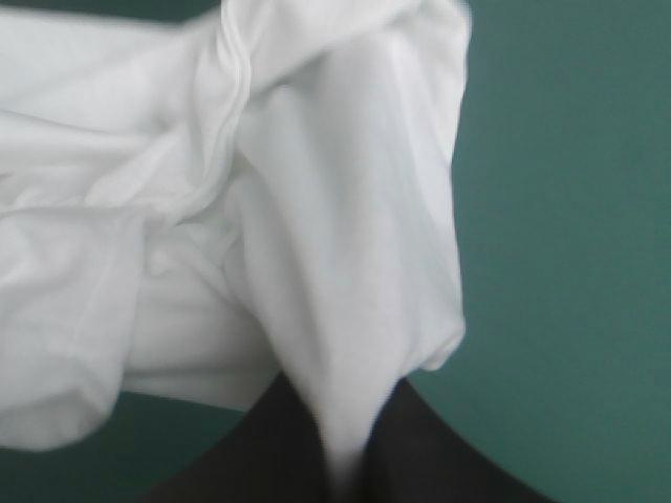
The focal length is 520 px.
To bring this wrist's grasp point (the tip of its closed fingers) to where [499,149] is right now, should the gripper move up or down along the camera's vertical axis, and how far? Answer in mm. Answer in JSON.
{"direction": "up", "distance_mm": 64}

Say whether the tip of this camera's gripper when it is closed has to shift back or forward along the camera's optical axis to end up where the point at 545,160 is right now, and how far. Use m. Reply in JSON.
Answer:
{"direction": "forward", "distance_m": 0.094}

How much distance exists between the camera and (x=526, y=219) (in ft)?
0.732

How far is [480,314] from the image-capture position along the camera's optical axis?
234 millimetres

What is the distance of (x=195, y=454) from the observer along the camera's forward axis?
0.239 meters

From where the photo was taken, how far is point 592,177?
21.9cm

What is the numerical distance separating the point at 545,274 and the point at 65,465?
233 mm

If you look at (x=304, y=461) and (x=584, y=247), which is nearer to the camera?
(x=304, y=461)

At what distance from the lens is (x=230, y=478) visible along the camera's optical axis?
64 mm

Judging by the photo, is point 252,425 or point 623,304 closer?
point 252,425

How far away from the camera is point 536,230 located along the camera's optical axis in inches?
8.84

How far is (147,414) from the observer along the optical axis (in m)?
0.235

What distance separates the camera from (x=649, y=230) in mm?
226

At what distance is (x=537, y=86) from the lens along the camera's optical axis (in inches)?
8.12

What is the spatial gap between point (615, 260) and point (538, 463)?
10.5 cm

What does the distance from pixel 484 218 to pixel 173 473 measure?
18.2 centimetres

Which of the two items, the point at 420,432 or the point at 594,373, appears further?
the point at 594,373

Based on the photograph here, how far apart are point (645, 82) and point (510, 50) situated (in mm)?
57

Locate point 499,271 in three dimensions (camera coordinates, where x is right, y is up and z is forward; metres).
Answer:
(0.073, -0.020, 0.229)

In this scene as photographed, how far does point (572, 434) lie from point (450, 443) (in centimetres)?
21.1

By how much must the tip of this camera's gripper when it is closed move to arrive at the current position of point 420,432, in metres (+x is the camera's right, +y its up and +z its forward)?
(0.011, 0.002, -0.045)

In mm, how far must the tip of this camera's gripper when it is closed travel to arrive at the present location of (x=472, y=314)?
127

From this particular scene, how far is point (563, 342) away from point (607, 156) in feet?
0.279

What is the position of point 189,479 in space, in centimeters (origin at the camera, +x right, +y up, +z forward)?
(-1.8, -3.1, 6.3)

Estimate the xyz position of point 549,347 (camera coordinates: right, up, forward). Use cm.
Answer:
(9.9, -5.5, 23.9)
